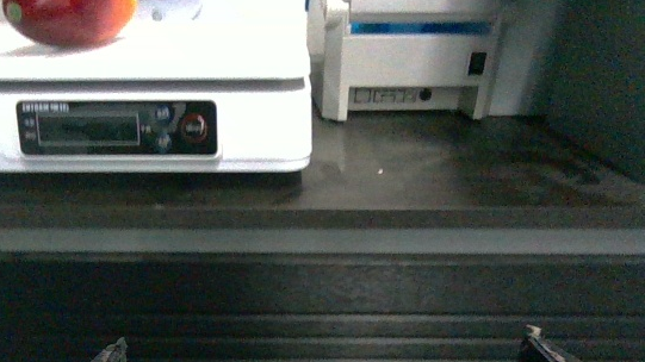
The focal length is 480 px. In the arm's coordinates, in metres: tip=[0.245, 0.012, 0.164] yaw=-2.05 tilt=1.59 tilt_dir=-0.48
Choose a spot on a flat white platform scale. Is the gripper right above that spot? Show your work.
Flat white platform scale: pixel (95, 108)
Where the gripper would land: below the picture
Error right in the picture ≈ -0.126 m
Error up in the picture ≈ 0.233 m
Picture right, in the arm's axes = (cos(yaw), sin(yaw)) = (cos(-2.05), sin(-2.05)) = (-0.461, -0.887)
Picture up, in the arm's axes = (-sin(yaw), cos(yaw)) = (0.887, -0.461)
Move = error right × picture right + error up × picture up = -0.126 × (-0.461, -0.887) + 0.233 × (0.887, -0.461) = (0.265, 0.004) m
Target = tip + move = (0.245, 0.012) + (0.265, 0.004) = (0.510, 0.016) m
Length of the move = √(0.265² + 0.004²) = 0.265 m
Lined up (within 0.02 m)? 0.265 ≥ 0.02, so no
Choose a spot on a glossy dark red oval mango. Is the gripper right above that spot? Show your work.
Glossy dark red oval mango: pixel (69, 4)
Where the gripper would land: below the picture
Error right in the picture ≈ -0.152 m
Error up in the picture ≈ 0.287 m
Picture right, in the arm's axes = (cos(yaw), sin(yaw)) = (cos(-2.05), sin(-2.05)) = (-0.461, -0.887)
Picture up, in the arm's axes = (-sin(yaw), cos(yaw)) = (0.887, -0.461)
Move = error right × picture right + error up × picture up = -0.152 × (-0.461, -0.887) + 0.287 × (0.887, -0.461) = (0.325, 0.003) m
Target = tip + move = (0.245, 0.012) + (0.325, 0.003) = (0.570, 0.015) m
Length of the move = √(0.325² + 0.003²) = 0.325 m
Lined up (within 0.02 m)? 0.325 ≥ 0.02, so no
